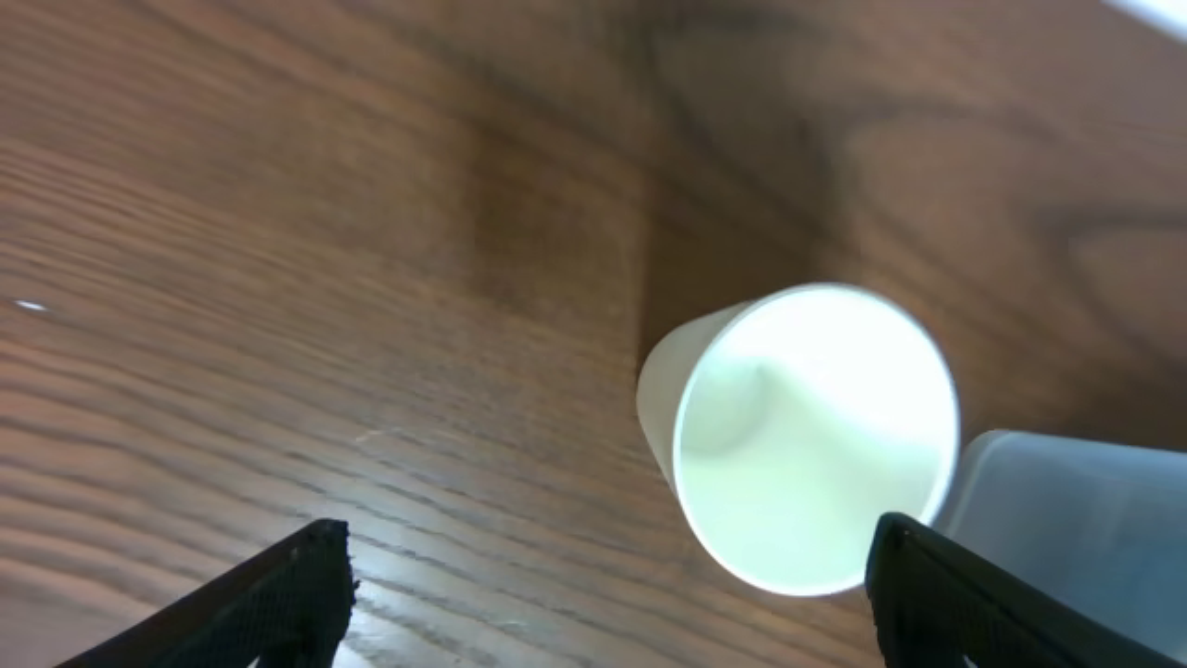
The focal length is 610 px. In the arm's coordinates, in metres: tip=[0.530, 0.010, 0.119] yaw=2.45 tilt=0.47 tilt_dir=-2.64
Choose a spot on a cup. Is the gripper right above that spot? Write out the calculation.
Cup: pixel (798, 396)
Going straight down, the gripper lands at: (530, 418)
Offset right in the picture ≈ 0.093 m
Offset up in the picture ≈ 0.010 m
Picture right, in the arm's axes = (cos(yaw), sin(yaw)) = (cos(2.45), sin(2.45)) = (-0.770, 0.638)
Picture up, in the arm's axes = (-sin(yaw), cos(yaw)) = (-0.638, -0.770)
Move = offset right · picture right + offset up · picture up = 0.093 · (-0.770, 0.638) + 0.010 · (-0.638, -0.770) = (-0.078, 0.052) m
New position = tip + move = (0.530, 0.010) + (-0.078, 0.052) = (0.452, 0.062) m
Distance to move = √((-0.078)² + 0.052²) = 0.094 m
Lined up (within 0.02 m)? 0.094 ≥ 0.02, so no
